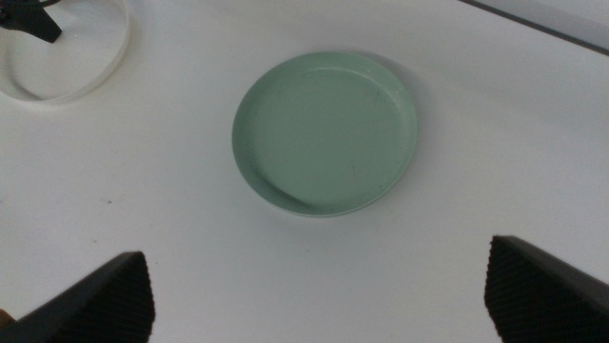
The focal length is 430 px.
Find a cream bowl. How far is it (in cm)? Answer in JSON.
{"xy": [66, 55], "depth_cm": 52.5}
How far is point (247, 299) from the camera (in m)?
0.391
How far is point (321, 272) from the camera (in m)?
0.392
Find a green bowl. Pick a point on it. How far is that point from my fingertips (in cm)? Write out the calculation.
Where the fingertips would meet: at (324, 289), depth ≈ 11.9 cm
Green bowl: at (325, 131), depth ≈ 44.1 cm
Ahead = object depth − fingertip depth = 44.1 − 11.9 = 32.2 cm
Right of the fingertips ≈ 2.1 cm
Down from the fingertips ≈ -7.5 cm
Straight-line distance = √(ahead² + right² + down²) = √(32.2² + 2.1² + (-7.5)²) = 33.1 cm
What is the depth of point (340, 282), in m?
0.386
